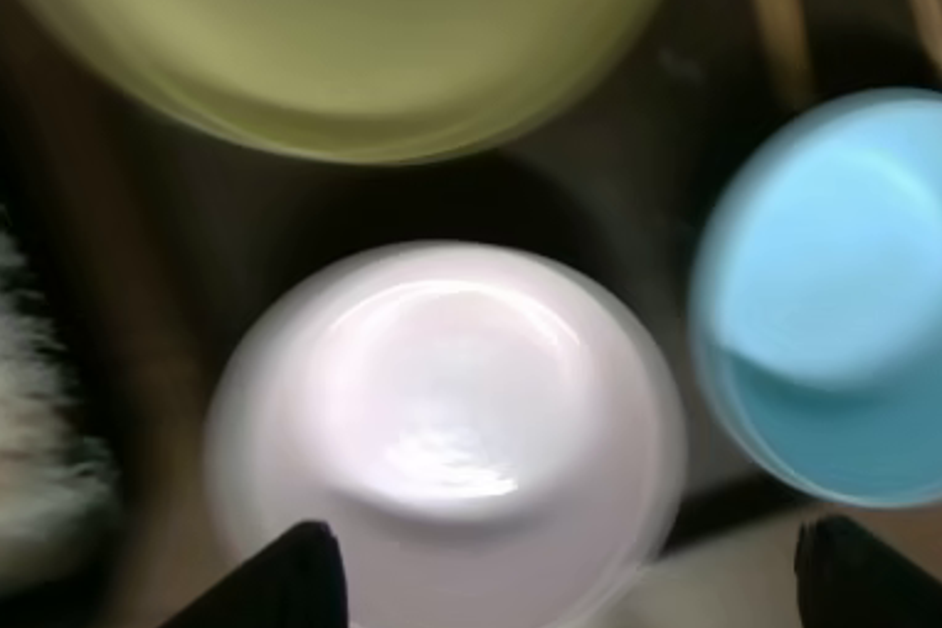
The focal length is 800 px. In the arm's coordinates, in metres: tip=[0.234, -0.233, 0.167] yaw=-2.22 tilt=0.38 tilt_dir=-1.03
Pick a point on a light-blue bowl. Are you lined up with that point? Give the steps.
Light-blue bowl: at (893, 304)
Where the gripper would land: (484, 333)
Offset right in the picture ≈ 0.143 m
Offset up in the picture ≈ 0.005 m
Picture right, in the arm's axes = (cos(yaw), sin(yaw)) = (cos(-2.22), sin(-2.22)) = (-0.605, -0.797)
Picture up, in the arm's axes = (-sin(yaw), cos(yaw)) = (0.797, -0.605)
Move = offset right * picture right + offset up * picture up = 0.143 * (-0.605, -0.797) + 0.005 * (0.797, -0.605) = (-0.083, -0.117) m
New position = tip + move = (0.234, -0.233) + (-0.083, -0.117) = (0.151, -0.350) m
Distance to move = sqrt((-0.083)^2 + (-0.117)^2) = 0.143 m
Lined up (within 0.02 m)? 0.143 >= 0.02, so no
